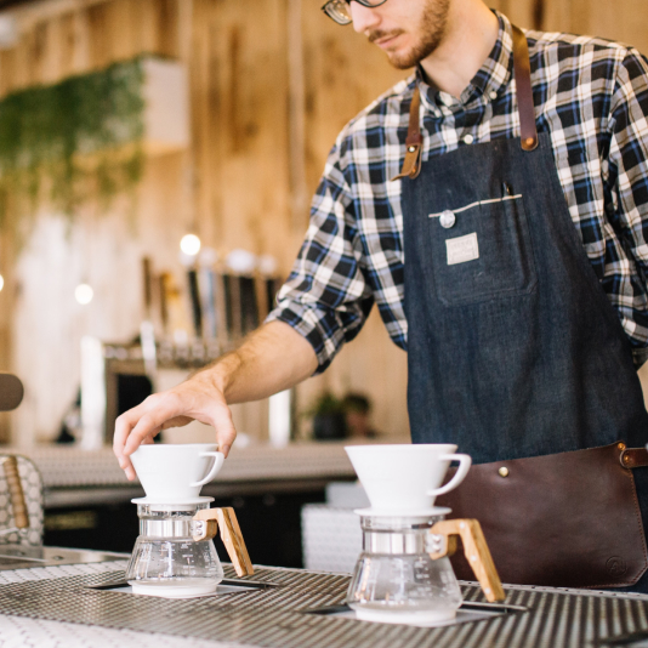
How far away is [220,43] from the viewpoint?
5973mm

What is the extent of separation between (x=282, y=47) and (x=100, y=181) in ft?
4.20

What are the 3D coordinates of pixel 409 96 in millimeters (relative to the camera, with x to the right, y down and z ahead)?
(142, -378, 1787)

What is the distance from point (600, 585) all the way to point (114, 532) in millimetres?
1805

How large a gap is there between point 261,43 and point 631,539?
4.75 m

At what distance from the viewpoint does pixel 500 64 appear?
65.2 inches

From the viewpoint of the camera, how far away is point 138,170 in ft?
19.0

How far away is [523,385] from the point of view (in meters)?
1.56

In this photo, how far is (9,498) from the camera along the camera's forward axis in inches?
62.4

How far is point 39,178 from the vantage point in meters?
6.30

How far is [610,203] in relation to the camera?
1605 mm

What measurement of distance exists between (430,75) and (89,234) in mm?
5124

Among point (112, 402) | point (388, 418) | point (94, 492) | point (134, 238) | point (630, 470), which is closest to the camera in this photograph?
point (630, 470)

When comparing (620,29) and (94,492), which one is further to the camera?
(620,29)

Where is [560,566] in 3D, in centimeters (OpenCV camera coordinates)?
(32, 32, 145)

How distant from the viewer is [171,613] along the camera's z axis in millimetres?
900

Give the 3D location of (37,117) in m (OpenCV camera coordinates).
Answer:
(-1.66, -1.20, 6.12)

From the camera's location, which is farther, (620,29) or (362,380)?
(362,380)

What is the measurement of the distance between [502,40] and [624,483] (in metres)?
0.69

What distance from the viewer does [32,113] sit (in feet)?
20.1

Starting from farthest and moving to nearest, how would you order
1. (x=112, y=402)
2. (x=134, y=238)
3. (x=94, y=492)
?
1. (x=134, y=238)
2. (x=112, y=402)
3. (x=94, y=492)

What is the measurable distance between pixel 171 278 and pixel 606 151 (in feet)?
10.1
